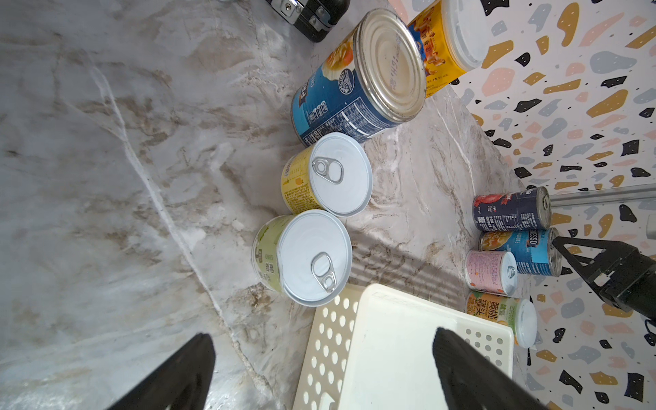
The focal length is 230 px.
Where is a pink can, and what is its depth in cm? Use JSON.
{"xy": [490, 268], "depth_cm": 41.4}
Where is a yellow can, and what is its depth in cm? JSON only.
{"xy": [326, 180], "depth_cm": 20.5}
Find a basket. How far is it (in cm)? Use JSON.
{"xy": [388, 378], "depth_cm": 31.1}
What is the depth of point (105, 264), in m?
0.164
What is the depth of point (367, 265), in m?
0.306
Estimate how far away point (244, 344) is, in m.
0.213
